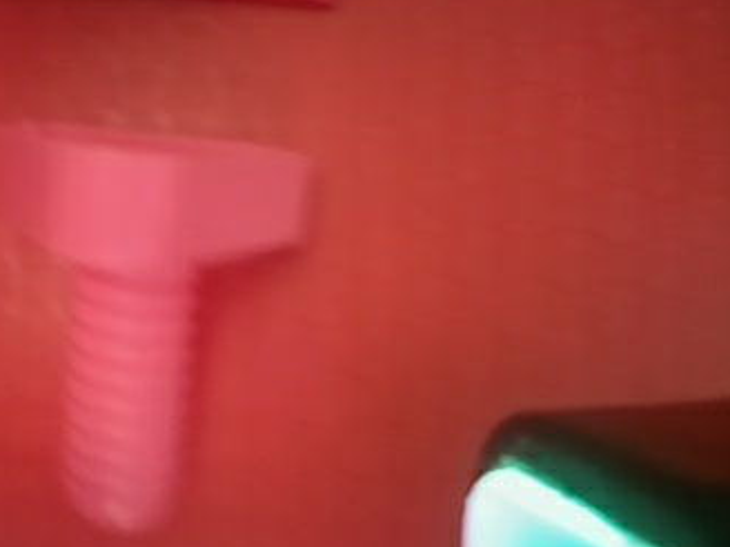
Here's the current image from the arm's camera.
**How far is the bolt at pixel [130, 316] from me, looking through this camera (inches)? Roughly is fine.**
4 inches.

**How far is the surface at [285, 363] from me, looking through this camera (inches)? Roughly is fine.**
5 inches.

**How far is the surface at [368, 225] from me, looking through this camera (inches)? Roughly is fine.**
5 inches.

**How far is the surface at [292, 508] from me, looking through this camera (inches)? Roughly is fine.**
5 inches.

